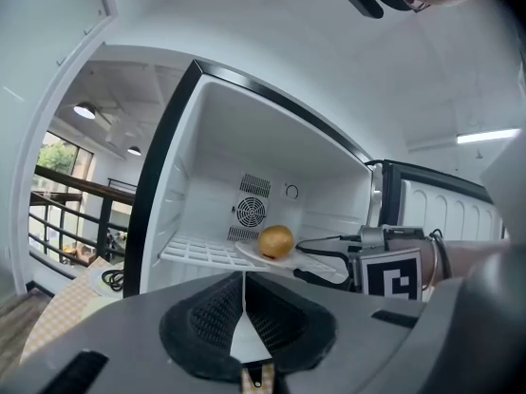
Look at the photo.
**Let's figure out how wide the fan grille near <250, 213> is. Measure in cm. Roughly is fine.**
8 centimeters

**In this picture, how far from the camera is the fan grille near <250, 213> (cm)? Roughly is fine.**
39 centimeters

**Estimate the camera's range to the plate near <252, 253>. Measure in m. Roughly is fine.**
0.27 meters

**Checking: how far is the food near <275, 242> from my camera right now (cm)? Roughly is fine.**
26 centimeters

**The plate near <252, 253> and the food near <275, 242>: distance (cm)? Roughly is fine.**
5 centimeters

